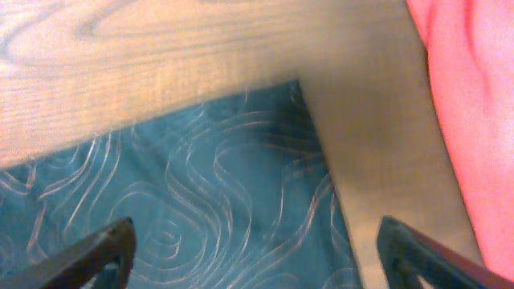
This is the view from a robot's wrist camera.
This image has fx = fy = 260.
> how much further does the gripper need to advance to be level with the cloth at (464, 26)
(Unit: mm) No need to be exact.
127
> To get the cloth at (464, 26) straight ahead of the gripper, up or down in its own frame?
up
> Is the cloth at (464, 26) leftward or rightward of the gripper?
right
